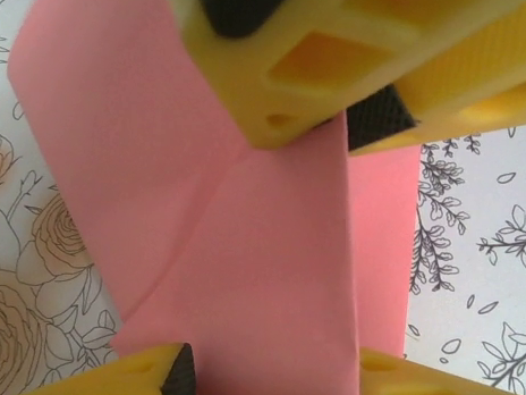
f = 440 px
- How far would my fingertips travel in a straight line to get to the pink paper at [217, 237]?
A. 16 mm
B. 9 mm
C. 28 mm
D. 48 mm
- C
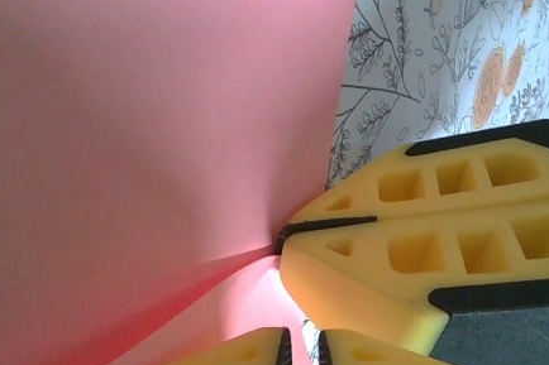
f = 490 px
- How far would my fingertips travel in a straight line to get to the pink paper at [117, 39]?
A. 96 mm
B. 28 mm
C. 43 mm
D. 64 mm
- D
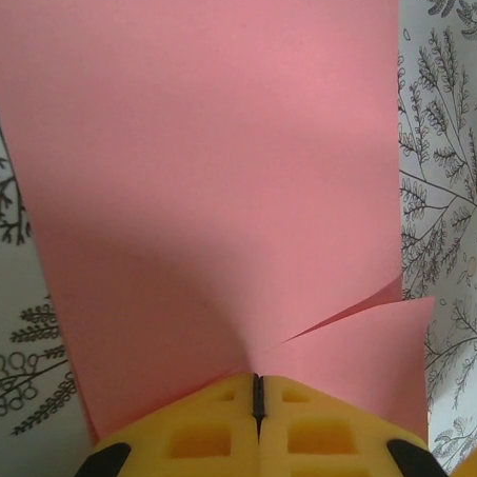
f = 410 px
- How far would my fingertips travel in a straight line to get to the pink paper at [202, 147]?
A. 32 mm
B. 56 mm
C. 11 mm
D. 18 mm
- B
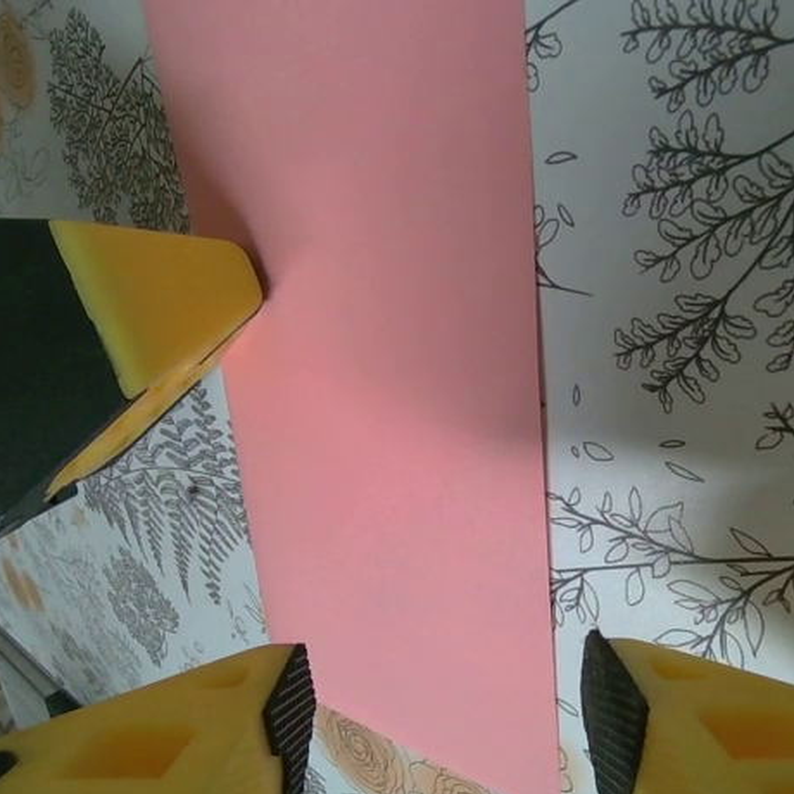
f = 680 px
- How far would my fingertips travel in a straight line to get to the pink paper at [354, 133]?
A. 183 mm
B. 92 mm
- B
